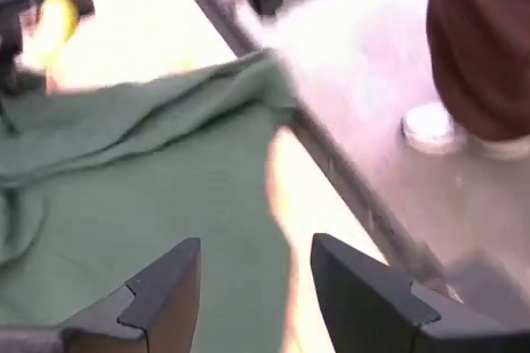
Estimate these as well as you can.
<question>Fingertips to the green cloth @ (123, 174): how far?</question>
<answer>0.182 metres</answer>
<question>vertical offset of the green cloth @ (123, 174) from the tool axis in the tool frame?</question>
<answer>0.027 metres down</answer>
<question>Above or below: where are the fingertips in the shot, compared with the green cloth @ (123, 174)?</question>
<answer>below</answer>
